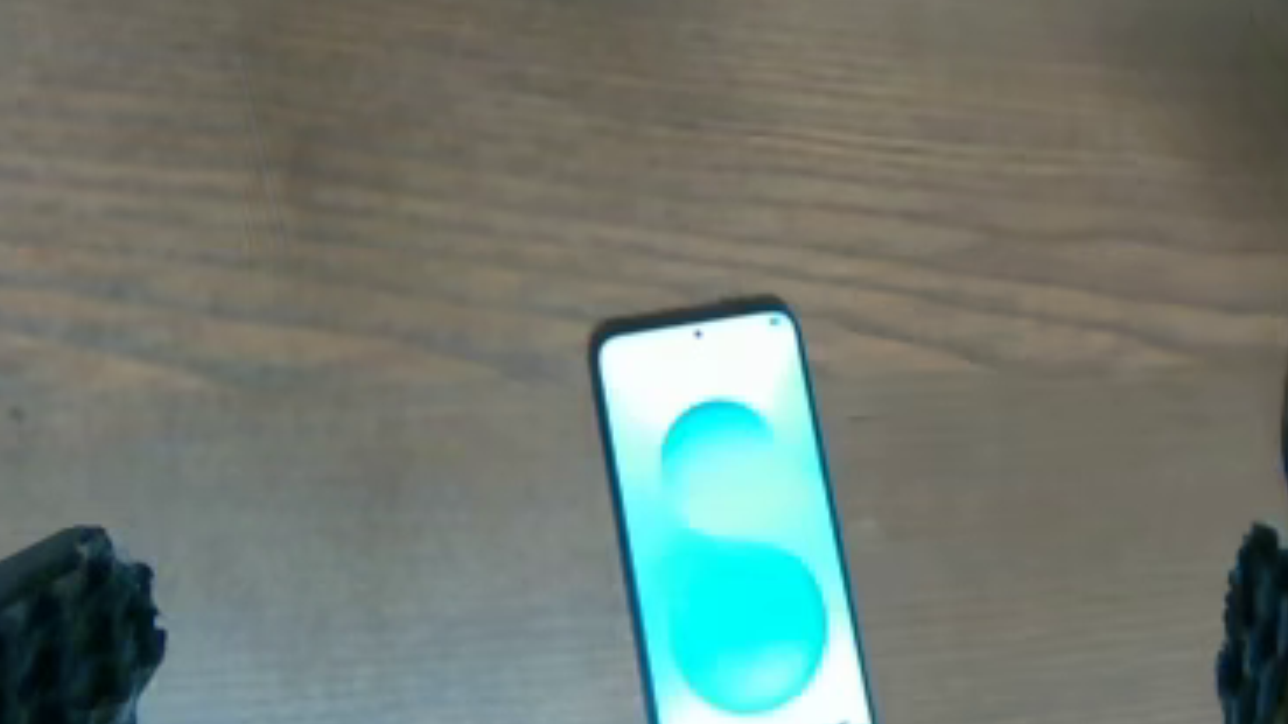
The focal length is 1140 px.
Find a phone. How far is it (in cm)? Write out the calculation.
Pixel: (733, 550)
Opposite edges: (627, 576), (838, 540)
Apparent span = sqrt((838 - 627)**2 + (576 - 540)**2) = 214 px
Physical span ~ 7.3 cm
Distance from the camera = focal length * physical span / apparent span = 1140 * 7.3 / 214 = 38.9 cm
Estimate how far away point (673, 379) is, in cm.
38.4
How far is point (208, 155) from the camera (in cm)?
35.9
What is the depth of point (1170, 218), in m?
0.479
